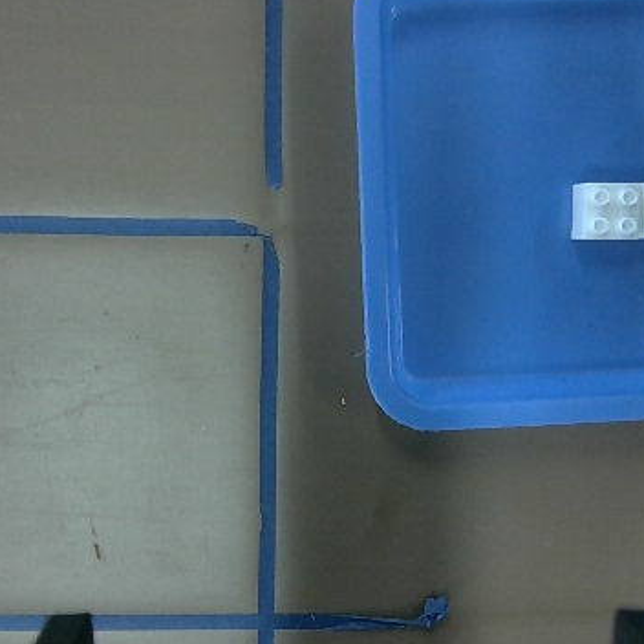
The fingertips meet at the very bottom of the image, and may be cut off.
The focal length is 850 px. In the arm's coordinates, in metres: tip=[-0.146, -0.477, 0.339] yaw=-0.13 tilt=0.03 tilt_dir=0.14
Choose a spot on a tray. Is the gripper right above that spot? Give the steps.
Tray: at (529, 66)
Spot straight below the gripper: (294, 355)
Gap right in the picture ≈ 0.138 m
Gap up in the picture ≈ 0.169 m
Picture right, in the arm's axes = (cos(yaw), sin(yaw)) = (cos(-0.13), sin(-0.13)) = (0.992, -0.130)
Picture up, in the arm's axes = (-sin(yaw), cos(yaw)) = (0.130, 0.992)
Move = gap right × picture right + gap up × picture up = 0.138 × (0.992, -0.130) + 0.169 × (0.130, 0.992) = (0.159, 0.150) m
New position = tip + move = (-0.146, -0.477) + (0.159, 0.150) = (0.013, -0.327) m
Length of the move = √(0.159² + 0.150²) = 0.219 m
Lined up (within 0.02 m)? 0.219 ≥ 0.02, so no
